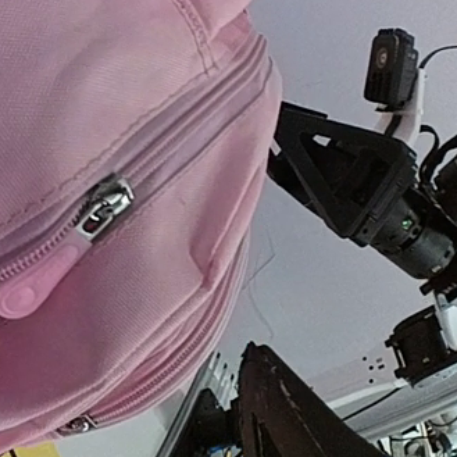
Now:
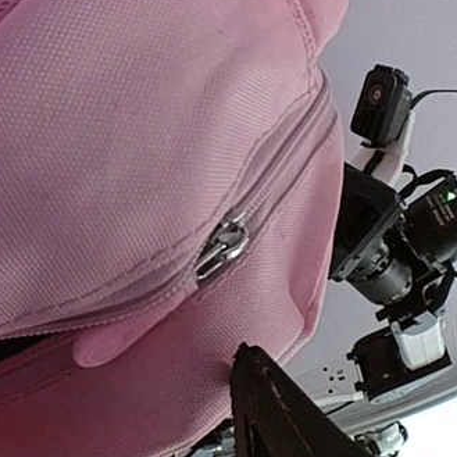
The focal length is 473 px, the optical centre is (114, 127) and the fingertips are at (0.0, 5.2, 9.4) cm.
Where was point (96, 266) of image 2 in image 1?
out of view
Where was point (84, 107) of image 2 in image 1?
out of view
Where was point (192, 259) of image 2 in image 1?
[67, 213]
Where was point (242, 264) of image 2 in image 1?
[131, 224]
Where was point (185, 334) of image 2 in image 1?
[82, 285]
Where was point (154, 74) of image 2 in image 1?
[13, 68]
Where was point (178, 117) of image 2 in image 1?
[35, 98]
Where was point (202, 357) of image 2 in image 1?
[100, 306]
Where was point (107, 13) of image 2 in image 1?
out of view
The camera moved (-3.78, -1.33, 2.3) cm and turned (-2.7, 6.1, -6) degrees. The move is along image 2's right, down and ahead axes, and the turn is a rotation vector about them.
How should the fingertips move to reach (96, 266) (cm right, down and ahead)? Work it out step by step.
Same point in image 1: out of view, so can't triangulate
Depth by eye: about 8.4 cm
Right of the camera = (x - centre x) * depth / focal length = (96 - 114) * 8.4 / 473 = -0.3 cm
Down from the camera = (y - centre y) * depth / focal length = (266 - 127) * 8.4 / 473 = 2.5 cm
From the fingertips = (right, down, depth) - fingertips = (-0.3, 2.5, 8.4) - (0.0, 5.2, 9.4) = (-0.3, -2.7, -1.0) cm
Would closing now pinch that exact spot? no
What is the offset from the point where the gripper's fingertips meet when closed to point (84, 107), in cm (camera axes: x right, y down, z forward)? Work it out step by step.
Same point in image 1: out of view, so can't triangulate
Depth by eye: about 8.0 cm
Right of the camera = (x - centre x) * depth / focal length = (84 - 114) * 8.0 / 473 = -0.5 cm
Down from the camera = (y - centre y) * depth / focal length = (107 - 127) * 8.0 / 473 = -0.3 cm
From the fingertips = (right, down, depth) - fingertips = (-0.5, -0.3, 8.0) - (0.0, 5.2, 9.4) = (-0.5, -5.5, -1.4) cm
Would closing now pinch that exact spot? no
